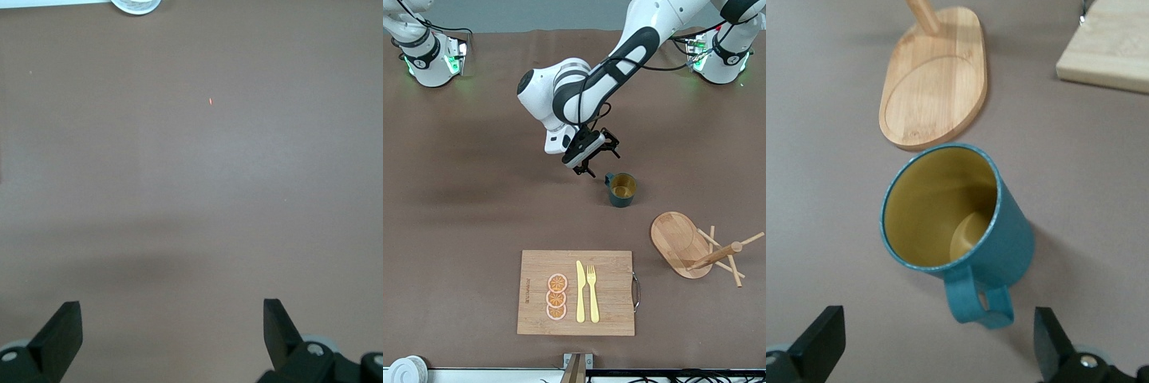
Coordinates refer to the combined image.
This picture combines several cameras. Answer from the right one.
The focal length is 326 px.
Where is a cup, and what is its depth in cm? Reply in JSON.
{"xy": [957, 216], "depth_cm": 27.0}
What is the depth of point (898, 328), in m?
0.28
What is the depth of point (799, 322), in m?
0.32
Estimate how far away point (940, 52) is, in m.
0.40
